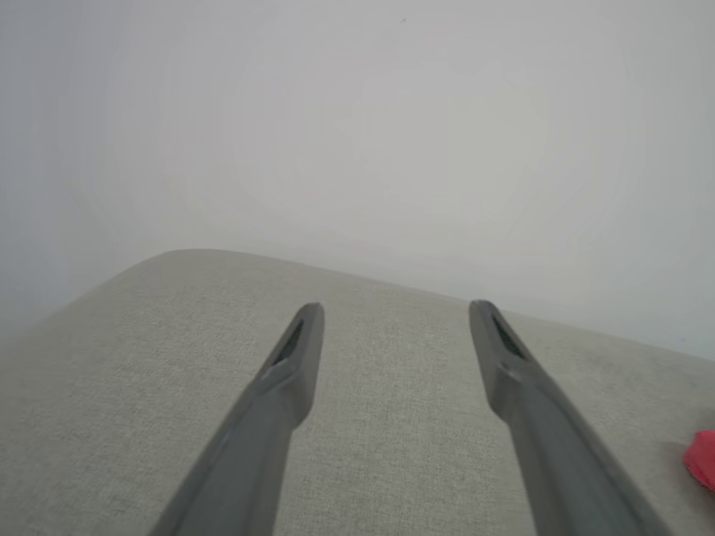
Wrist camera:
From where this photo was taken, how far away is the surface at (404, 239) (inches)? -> The depth is 24.4 inches.
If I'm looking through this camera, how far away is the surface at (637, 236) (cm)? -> Approximately 58.1 centimetres.
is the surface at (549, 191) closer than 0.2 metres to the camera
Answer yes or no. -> No.
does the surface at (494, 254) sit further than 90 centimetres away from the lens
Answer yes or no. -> No.
